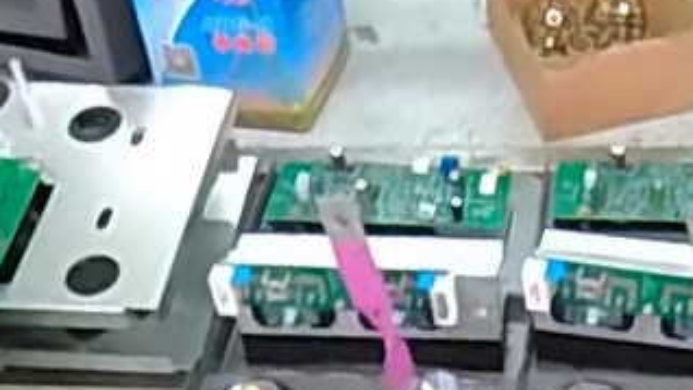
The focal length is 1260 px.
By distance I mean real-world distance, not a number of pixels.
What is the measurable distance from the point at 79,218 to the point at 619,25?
1.229ft

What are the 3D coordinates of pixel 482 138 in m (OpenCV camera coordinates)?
(0.079, -0.033, 0.736)

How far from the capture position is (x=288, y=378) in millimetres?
606

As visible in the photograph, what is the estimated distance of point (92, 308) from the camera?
1.881 feet

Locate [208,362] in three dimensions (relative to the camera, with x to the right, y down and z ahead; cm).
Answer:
(-6.5, 7.9, 60.3)

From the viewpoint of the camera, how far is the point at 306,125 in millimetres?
760

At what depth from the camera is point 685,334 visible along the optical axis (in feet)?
1.79

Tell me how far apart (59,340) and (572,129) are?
30.2 centimetres

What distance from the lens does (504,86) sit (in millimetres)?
779

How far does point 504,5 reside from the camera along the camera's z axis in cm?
79.1

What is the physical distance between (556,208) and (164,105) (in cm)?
20.7

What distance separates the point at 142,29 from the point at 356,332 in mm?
257

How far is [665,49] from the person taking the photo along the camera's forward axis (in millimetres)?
704

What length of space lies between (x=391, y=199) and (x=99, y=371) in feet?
0.56

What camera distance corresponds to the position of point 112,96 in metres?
0.67

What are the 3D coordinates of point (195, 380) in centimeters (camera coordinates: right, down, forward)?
(-6.9, 8.5, 58.4)

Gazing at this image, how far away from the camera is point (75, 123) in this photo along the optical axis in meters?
0.66
